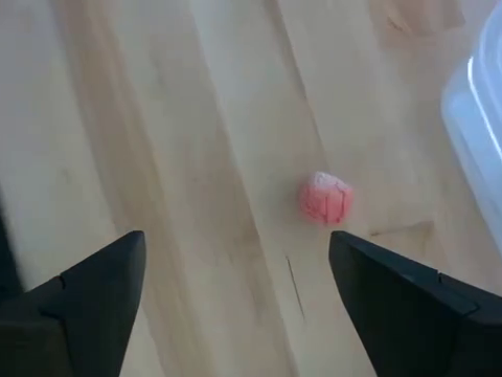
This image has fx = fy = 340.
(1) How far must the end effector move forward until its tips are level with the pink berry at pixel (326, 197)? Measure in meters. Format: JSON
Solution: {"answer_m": 0.051}
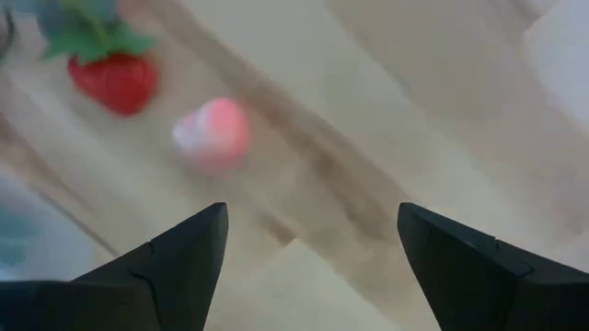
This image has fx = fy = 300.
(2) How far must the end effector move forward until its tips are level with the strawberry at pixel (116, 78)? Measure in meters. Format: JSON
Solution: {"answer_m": 0.030}
